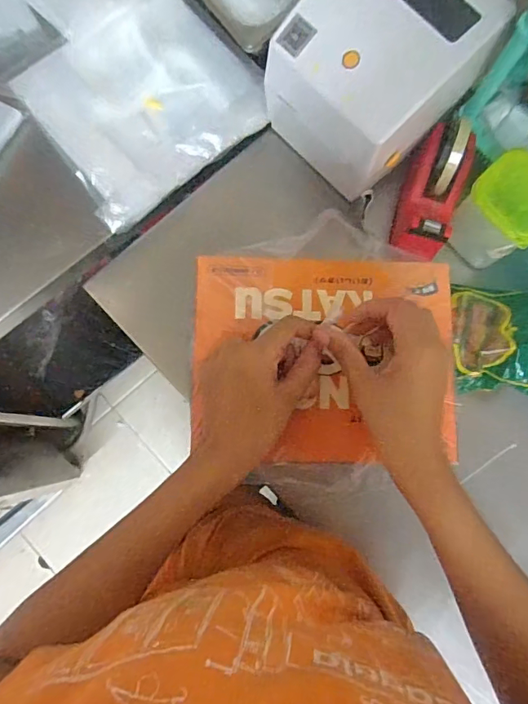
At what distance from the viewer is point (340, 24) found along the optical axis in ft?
1.63

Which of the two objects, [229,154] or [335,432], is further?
[229,154]

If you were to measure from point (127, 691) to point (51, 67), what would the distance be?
713mm

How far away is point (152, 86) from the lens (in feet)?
2.07

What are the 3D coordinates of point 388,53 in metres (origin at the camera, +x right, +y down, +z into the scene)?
(0.128, -0.305, 0.490)

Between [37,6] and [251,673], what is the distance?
787 millimetres

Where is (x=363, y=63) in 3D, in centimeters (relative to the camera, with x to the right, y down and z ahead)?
(10.3, -29.8, 49.5)

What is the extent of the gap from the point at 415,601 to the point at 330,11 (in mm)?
662

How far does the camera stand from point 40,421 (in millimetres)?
1087

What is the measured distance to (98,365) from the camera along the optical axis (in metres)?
1.22

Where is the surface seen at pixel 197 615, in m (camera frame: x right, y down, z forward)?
(-0.034, 0.135, 0.242)

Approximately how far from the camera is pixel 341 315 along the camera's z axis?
397mm

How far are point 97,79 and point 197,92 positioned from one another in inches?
5.11

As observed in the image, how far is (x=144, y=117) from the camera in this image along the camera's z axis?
627mm

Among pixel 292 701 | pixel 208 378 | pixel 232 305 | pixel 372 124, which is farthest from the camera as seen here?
pixel 372 124

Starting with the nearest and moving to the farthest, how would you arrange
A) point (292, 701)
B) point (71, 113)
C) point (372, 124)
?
point (292, 701)
point (372, 124)
point (71, 113)

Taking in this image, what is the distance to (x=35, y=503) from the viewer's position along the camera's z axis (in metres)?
1.11

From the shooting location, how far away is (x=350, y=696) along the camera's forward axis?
221mm

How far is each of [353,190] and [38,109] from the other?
42.0 centimetres

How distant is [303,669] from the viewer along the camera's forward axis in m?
0.23

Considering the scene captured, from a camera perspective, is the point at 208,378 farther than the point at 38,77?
No

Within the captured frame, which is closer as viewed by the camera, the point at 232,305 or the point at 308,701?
the point at 308,701

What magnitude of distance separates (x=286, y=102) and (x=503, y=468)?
2.026ft
